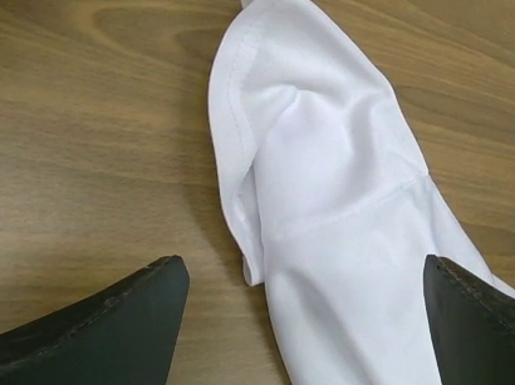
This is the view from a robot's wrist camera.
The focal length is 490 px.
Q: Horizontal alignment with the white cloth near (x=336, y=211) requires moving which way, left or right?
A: Right
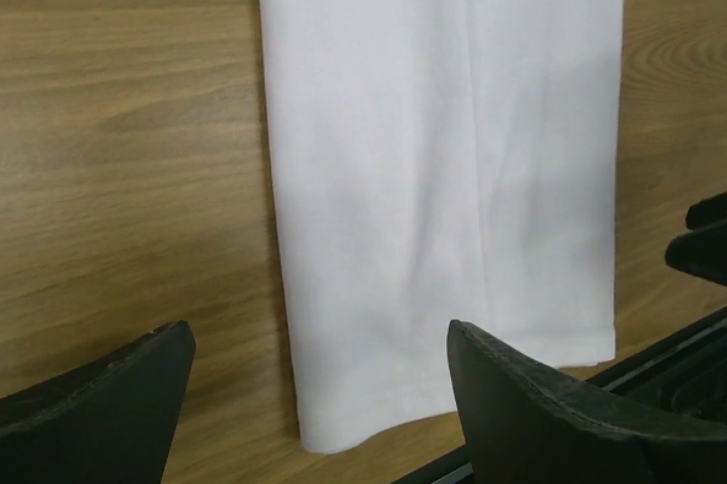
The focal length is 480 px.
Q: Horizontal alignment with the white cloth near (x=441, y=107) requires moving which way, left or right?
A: Right
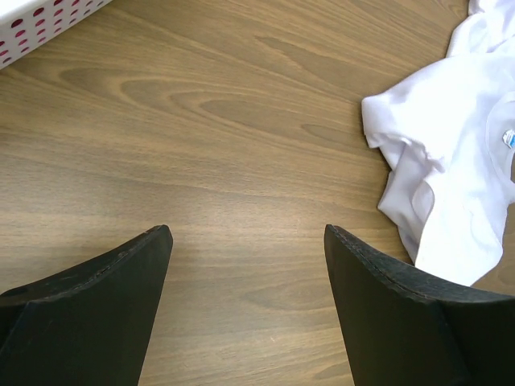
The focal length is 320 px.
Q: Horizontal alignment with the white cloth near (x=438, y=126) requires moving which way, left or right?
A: Right
